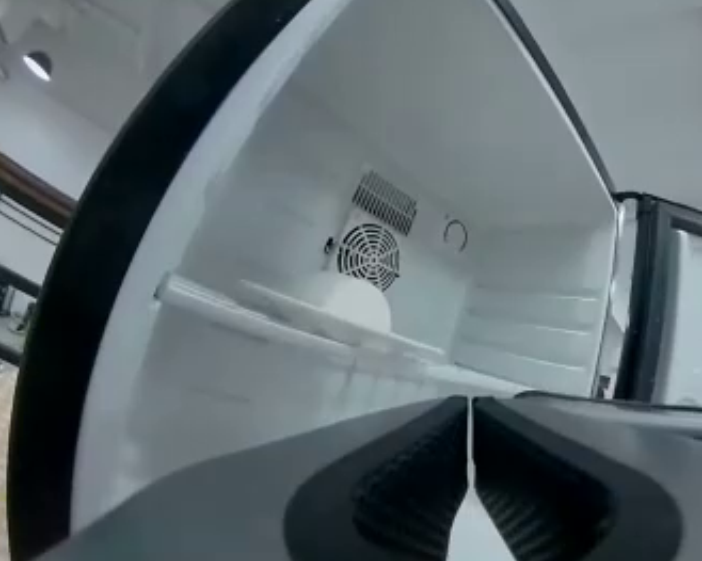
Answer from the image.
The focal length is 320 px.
Q: How far back from the lens is the surface at [429, 173]?
A: Around 37.9 centimeters
Q: Answer this for the image: the surface at [496, 169] closer to the camera than the surface at [673, 84]? (Y/N)
A: Y
Q: So which is further, the surface at [208, 131] or the surface at [653, 237]?
A: The surface at [653, 237]
Q: Tell me the distance between the camera and the surface at [286, 229].
A: Around 32.5 centimeters
Q: Say whether the surface at [570, 378] is located less than 20 centimeters from the camera that shot this. (Y/N)
A: N
Q: Between the surface at [286, 229] and the surface at [673, 84], what's the distance?
A: Around 296.1 centimeters
